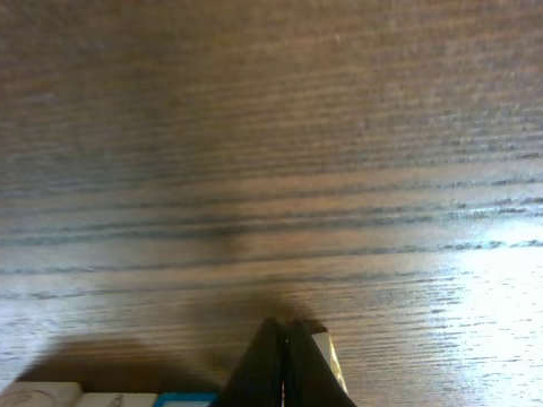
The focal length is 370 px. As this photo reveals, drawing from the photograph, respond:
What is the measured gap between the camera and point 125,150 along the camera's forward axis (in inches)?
4.48

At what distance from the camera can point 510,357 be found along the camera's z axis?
0.407 feet

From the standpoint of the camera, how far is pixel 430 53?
3.81 inches

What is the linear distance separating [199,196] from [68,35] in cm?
5.8

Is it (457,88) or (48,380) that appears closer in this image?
(457,88)

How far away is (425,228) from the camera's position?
4.43 inches

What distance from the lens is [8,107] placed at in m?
0.11

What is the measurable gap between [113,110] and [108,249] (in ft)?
0.15

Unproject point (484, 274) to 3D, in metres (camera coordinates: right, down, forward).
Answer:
(0.069, 0.023, 0.115)

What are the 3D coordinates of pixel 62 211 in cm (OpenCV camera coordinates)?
(-6.9, 0.3, 12.3)

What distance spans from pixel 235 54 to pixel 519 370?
0.14m

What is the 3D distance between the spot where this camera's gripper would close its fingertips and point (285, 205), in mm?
39

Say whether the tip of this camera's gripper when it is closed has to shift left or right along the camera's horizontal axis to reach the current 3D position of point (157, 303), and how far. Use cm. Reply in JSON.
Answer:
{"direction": "left", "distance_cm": 4.3}

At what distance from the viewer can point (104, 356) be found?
0.462 ft

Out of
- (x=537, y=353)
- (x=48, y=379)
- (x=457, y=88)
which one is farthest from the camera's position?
(x=48, y=379)

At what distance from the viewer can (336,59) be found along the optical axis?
100 millimetres

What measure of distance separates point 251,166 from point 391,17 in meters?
0.06

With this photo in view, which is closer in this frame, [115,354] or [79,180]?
[79,180]

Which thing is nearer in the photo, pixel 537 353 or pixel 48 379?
pixel 537 353

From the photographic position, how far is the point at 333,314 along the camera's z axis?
0.411 ft

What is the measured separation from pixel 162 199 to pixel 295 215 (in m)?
0.04

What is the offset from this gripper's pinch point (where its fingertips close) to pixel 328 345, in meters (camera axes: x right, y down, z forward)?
(0.017, 0.014, 0.029)

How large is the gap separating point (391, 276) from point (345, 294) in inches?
0.65

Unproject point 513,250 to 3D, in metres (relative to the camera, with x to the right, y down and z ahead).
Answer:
(0.076, 0.015, 0.112)

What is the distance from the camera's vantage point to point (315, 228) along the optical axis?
0.12 m

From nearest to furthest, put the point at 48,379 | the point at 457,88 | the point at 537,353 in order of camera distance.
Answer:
the point at 457,88, the point at 537,353, the point at 48,379

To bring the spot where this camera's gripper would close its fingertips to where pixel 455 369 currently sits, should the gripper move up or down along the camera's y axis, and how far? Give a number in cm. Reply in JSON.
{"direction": "down", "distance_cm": 2.4}
